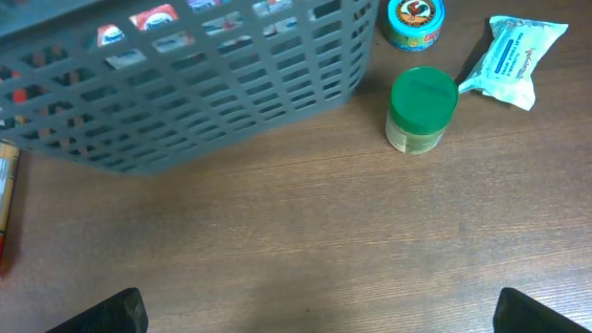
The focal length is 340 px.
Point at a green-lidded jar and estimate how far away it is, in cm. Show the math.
Position in the image: (423, 96)
Opposite edges: (405, 152), (433, 68)
Size in the image = √((433 − 405)² + (152 − 68)²) = 89 px
Actual size ≈ 9.7 cm
Depth = focal length × actual size / size in the image = 340 × 9.7 / 89 = 37.1 cm
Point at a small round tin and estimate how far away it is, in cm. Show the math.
Position in the image: (416, 10)
Opposite edges: (386, 22), (442, 22)
Size in the image = 442 − 386 = 56 px
Actual size ≈ 7.0 cm
Depth = focal length × actual size / size in the image = 340 × 7.0 / 56 = 42.5 cm
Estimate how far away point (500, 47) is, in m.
0.405
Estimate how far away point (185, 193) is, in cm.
42.8
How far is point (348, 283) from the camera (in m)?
0.375
